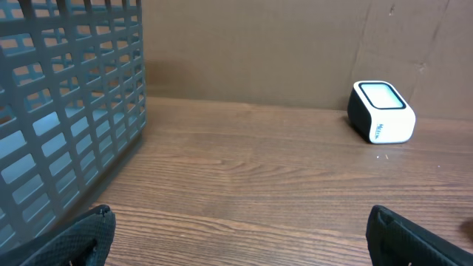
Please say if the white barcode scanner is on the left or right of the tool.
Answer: Right, judging by the image.
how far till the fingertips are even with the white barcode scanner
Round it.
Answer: Close to 34 cm.
